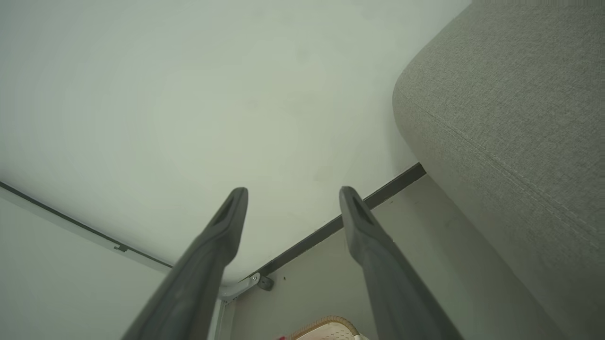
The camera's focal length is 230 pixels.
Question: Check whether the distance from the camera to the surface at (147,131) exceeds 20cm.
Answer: Yes

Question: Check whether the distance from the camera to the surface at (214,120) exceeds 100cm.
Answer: No

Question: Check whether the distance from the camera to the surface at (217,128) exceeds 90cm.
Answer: No

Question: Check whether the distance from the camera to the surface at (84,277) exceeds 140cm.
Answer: No

